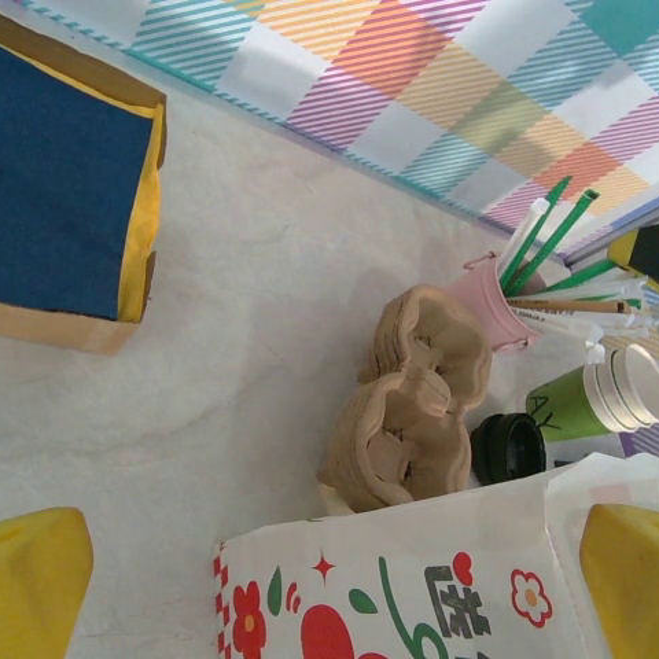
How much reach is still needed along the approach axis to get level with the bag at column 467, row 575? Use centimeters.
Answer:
About 6.9 cm
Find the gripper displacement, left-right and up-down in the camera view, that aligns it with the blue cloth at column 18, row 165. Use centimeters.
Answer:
Left by 20.6 cm, up by 1.6 cm
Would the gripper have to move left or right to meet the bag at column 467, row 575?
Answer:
Right
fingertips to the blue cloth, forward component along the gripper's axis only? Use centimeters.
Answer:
About 29.9 cm
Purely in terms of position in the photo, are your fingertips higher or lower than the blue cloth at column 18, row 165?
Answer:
Lower
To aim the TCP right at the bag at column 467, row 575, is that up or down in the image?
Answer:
Down
